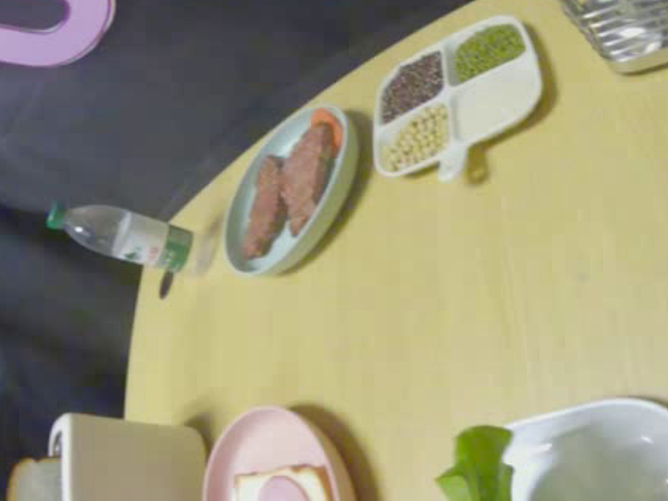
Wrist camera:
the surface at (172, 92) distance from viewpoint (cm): 80
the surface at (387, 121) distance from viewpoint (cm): 48
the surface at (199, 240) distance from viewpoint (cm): 69
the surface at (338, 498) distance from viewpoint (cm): 31
